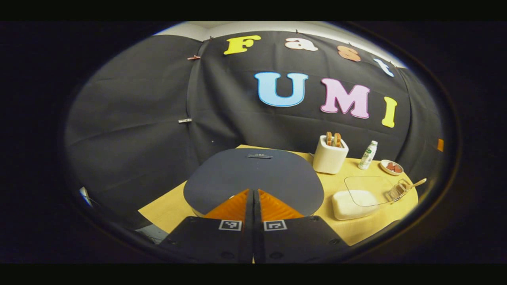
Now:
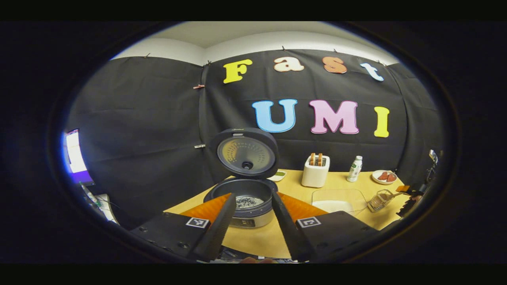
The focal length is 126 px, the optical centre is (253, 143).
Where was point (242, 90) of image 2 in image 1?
[245, 60]
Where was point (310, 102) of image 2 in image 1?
[322, 79]
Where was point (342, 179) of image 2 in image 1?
[353, 166]
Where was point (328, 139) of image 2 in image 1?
[337, 121]
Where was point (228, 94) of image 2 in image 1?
[227, 64]
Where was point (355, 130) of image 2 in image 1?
[366, 115]
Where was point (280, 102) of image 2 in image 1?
[289, 75]
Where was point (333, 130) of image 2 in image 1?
[344, 111]
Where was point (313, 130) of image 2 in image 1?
[322, 108]
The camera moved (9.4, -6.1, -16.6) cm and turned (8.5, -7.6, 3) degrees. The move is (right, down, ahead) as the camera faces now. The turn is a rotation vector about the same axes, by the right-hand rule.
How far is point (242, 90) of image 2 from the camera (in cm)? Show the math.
In image 1: (245, 60)
Lens distortion: too large to triangulate
Depth by eye: about 96.5 cm
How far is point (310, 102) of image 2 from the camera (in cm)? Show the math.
In image 1: (322, 79)
Lens distortion: too large to triangulate
Depth by eye: about 78.2 cm
